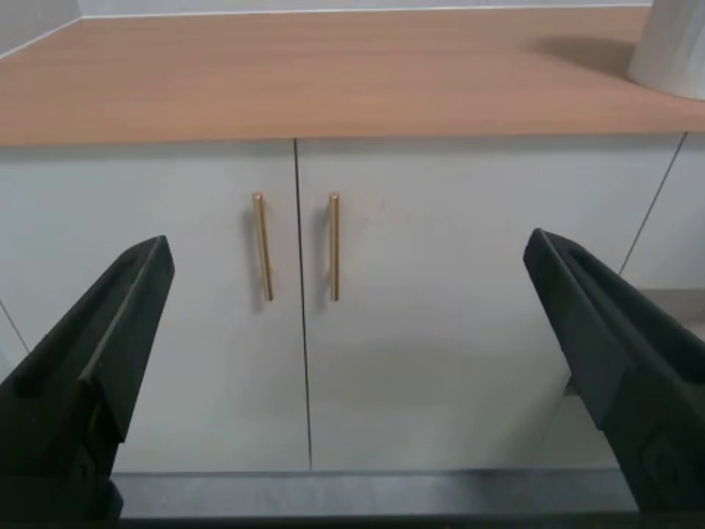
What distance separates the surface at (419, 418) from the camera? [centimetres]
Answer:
76.0 cm
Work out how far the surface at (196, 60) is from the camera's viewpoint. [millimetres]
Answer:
613 mm
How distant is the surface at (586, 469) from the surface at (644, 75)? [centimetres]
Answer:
76.0 cm
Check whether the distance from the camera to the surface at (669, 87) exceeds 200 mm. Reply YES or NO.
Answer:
YES
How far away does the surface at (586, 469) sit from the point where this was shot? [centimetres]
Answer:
96.6 cm
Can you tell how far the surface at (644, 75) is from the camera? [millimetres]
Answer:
518 mm
